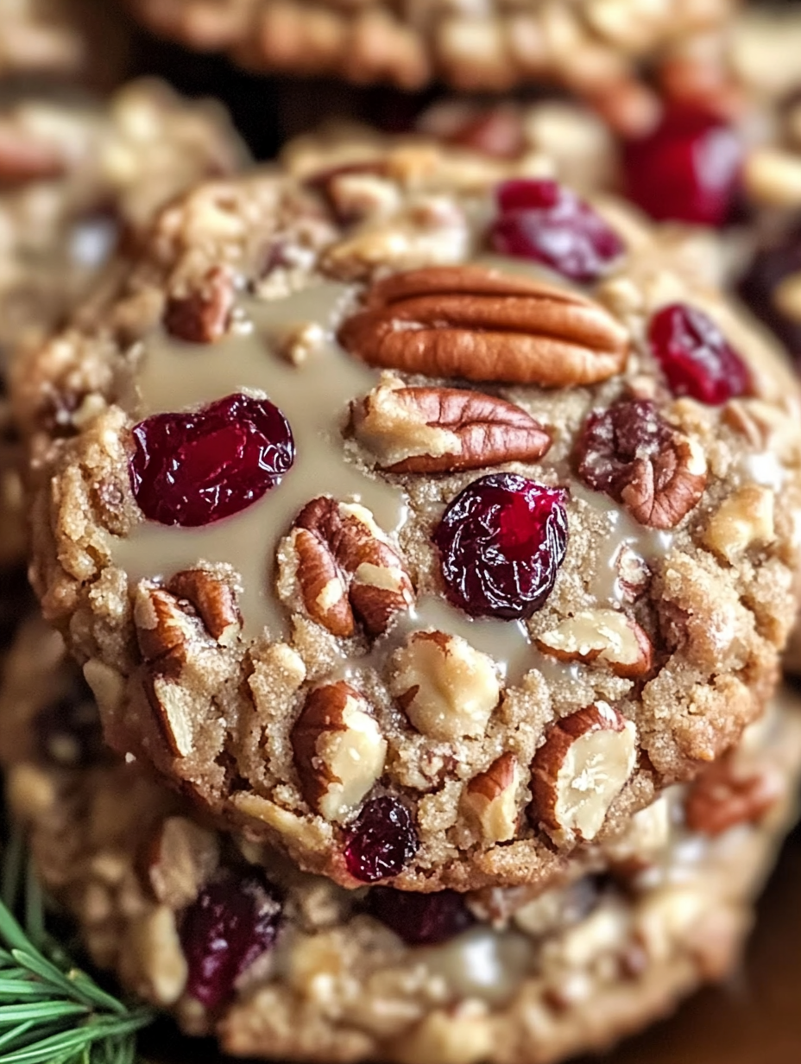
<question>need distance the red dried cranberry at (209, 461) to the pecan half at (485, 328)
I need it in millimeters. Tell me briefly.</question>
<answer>Estimated: 33 millimetres.</answer>
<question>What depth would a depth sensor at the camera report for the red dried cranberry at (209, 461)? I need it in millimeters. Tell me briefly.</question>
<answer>Around 197 millimetres.</answer>
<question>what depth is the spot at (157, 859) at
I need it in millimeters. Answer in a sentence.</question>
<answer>That's 213 millimetres.</answer>
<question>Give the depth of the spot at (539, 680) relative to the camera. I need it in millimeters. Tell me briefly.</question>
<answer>About 195 millimetres from the camera.</answer>
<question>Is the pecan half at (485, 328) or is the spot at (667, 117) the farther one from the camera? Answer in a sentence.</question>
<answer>The spot at (667, 117), it's more distant.</answer>
